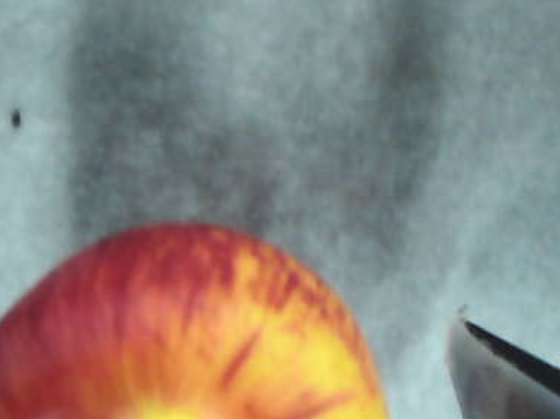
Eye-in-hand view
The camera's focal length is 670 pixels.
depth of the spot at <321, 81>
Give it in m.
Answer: It's 0.147 metres away.
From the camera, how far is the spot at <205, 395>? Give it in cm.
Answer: Depth: 9.3 centimetres.
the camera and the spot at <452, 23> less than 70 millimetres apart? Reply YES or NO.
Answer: NO
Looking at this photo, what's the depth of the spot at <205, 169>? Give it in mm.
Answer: About 151 millimetres.
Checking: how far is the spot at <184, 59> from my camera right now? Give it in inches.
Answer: It's about 5.7 inches away.
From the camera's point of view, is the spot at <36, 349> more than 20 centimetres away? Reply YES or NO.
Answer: NO
